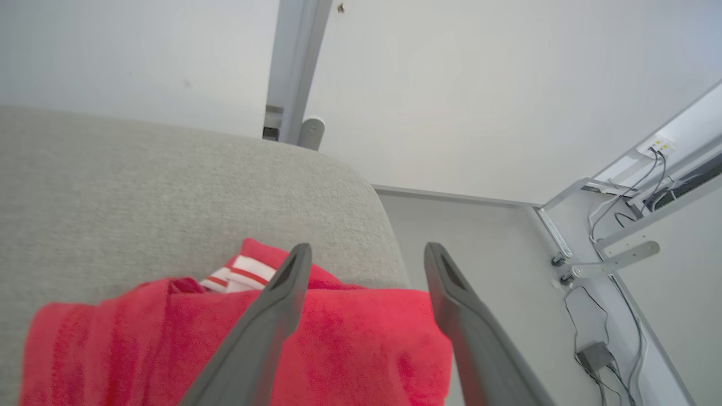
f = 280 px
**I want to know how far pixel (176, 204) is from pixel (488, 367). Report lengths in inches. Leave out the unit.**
9.5

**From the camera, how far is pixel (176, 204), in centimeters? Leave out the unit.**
22.0

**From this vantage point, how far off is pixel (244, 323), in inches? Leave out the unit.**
2.8

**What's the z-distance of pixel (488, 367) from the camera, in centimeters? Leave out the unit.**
6.3

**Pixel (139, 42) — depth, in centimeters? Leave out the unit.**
30.1

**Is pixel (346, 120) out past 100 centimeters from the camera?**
no

